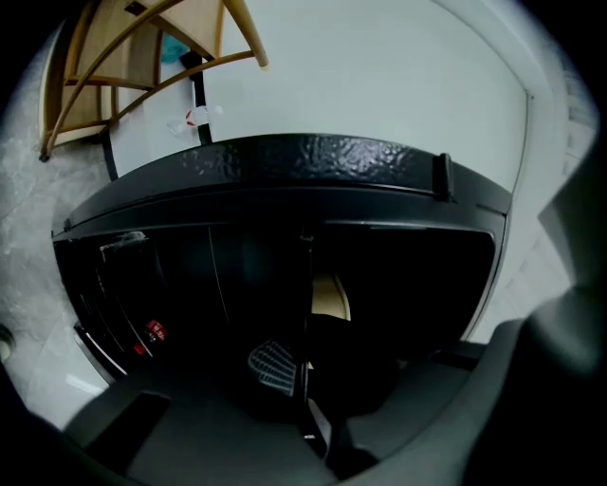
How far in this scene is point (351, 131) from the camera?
0.464m

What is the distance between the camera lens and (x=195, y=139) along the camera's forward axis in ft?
1.554

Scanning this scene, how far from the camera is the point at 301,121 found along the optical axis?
0.444 metres

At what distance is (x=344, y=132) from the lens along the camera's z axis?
46.6 cm

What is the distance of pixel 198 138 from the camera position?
0.488m

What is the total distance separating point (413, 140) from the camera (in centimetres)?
45.6

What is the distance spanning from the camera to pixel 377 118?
0.424m

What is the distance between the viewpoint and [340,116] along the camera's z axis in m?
0.431

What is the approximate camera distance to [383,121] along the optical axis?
430mm
